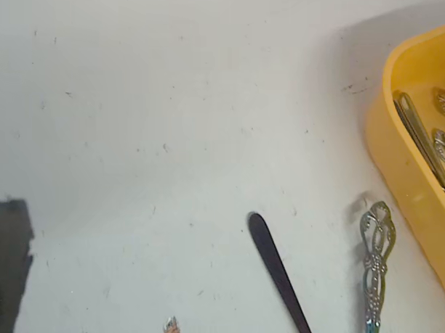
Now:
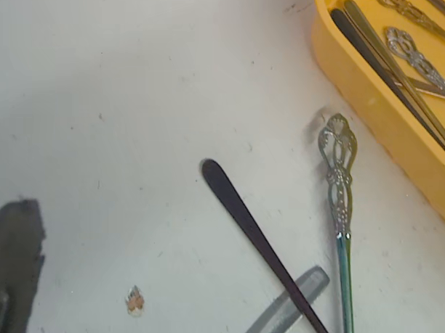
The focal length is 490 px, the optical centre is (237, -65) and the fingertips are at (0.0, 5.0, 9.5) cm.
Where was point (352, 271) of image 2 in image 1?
out of view
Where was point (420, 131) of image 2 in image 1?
out of view
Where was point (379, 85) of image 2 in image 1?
[433, 182]
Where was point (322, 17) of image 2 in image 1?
[387, 105]
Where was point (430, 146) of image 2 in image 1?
out of view
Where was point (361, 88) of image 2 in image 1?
[410, 182]
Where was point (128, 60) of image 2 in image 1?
[189, 100]
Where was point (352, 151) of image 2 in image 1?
[390, 242]
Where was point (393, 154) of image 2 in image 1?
[429, 255]
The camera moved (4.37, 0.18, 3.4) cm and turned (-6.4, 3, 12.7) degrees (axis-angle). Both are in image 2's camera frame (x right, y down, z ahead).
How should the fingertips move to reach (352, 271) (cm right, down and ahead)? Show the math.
In image 1: out of view, so can't triangulate
Depth by eye ≈ 27.4 cm
Right of the camera ≈ 6.3 cm
Down from the camera ≈ 17.6 cm
From the fingertips = (right, down, depth) - fingertips = (6.3, 17.6, 27.4) - (0.0, 5.0, 9.5) = (6.3, 12.6, 17.9) cm
Between the fingers? no
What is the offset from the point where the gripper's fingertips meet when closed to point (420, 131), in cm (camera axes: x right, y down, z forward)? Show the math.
In image 1: out of view, so can't triangulate
Depth by eye ≈ 27.4 cm
Right of the camera ≈ 10.1 cm
Down from the camera ≈ 10.2 cm
From the fingertips = (right, down, depth) - fingertips = (10.1, 10.2, 27.4) - (0.0, 5.0, 9.5) = (10.1, 5.2, 17.9) cm
Between the fingers? no
